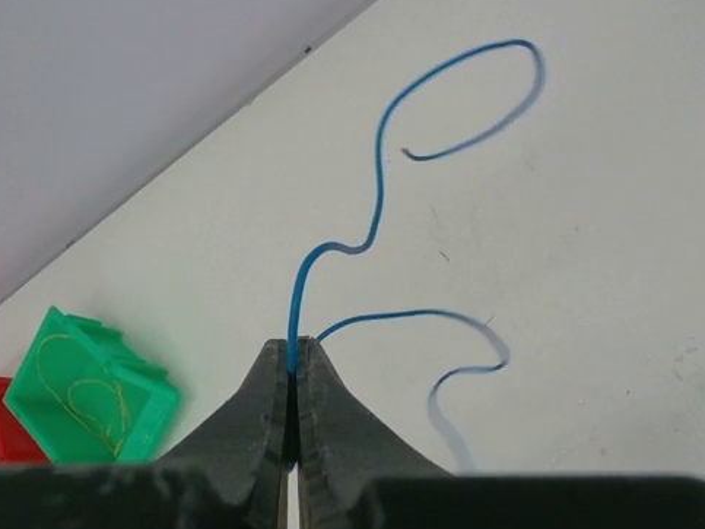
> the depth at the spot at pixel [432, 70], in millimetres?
606 millimetres
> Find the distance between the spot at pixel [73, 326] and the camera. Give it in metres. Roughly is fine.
0.63 metres
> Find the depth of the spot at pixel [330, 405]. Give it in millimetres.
101 millimetres
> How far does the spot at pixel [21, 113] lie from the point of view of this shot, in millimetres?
638 millimetres
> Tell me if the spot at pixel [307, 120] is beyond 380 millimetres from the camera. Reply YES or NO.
YES
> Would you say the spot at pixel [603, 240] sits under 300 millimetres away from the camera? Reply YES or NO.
NO
